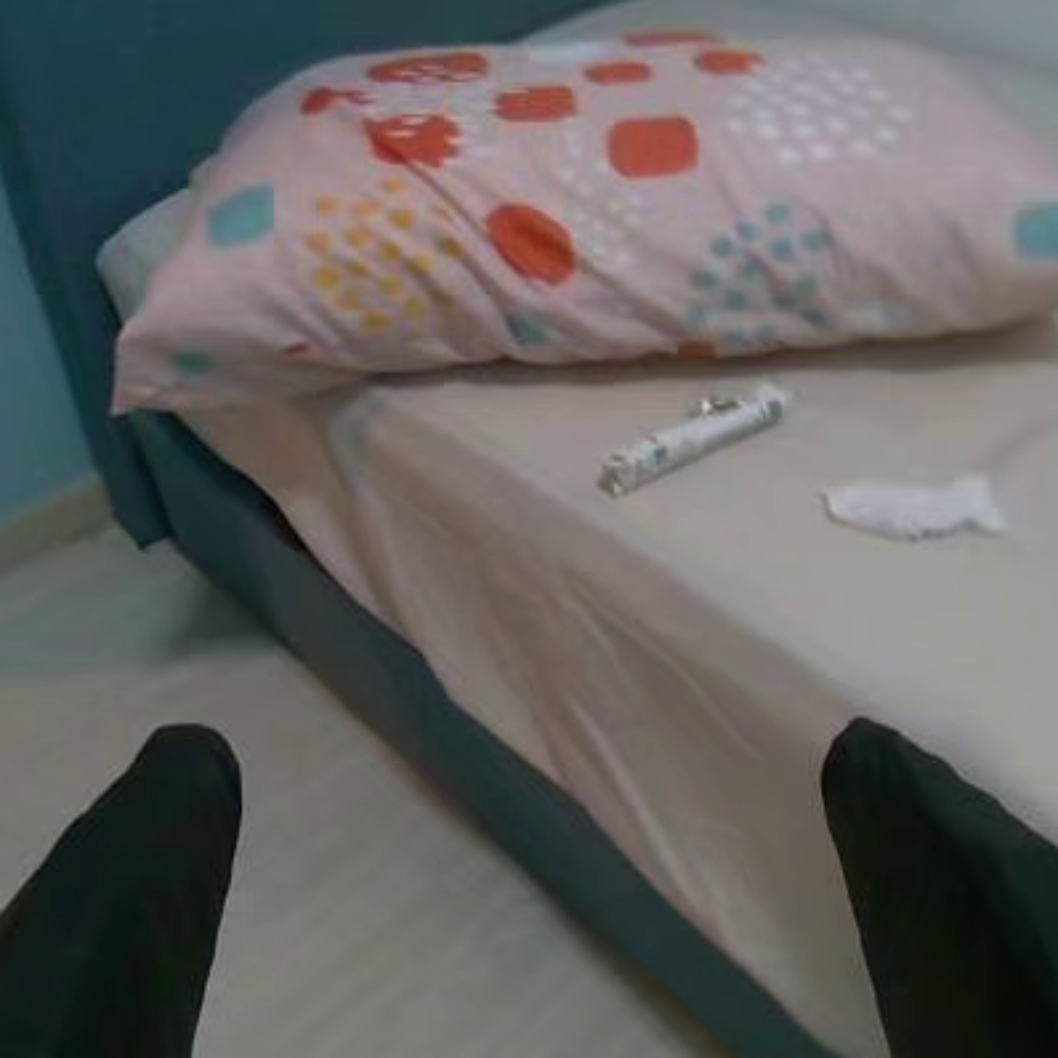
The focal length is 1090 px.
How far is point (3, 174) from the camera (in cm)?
108.4
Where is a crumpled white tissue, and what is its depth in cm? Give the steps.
Position in the image: (913, 506)
Edge pixels: (828, 516), (998, 502)
Size in the image = √((998 - 828)² + (516 - 502)²) = 171 px
True size ≈ 10.3 cm
Depth = focal length × true size / size in the image = 1090 × 10.3 / 171 = 65.7 cm
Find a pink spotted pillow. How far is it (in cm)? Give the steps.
Position in the image: (604, 211)
Edge pixels: (179, 242), (1042, 157)
Size in the image = √((1042 - 179)² + (242 - 157)²) = 867 px
True size ≈ 57.0 cm
Depth = focal length × true size / size in the image = 1090 × 57.0 / 867 = 71.7 cm
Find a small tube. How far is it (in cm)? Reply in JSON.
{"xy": [692, 442], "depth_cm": 70.4}
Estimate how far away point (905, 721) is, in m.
0.541
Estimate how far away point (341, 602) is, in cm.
98.1
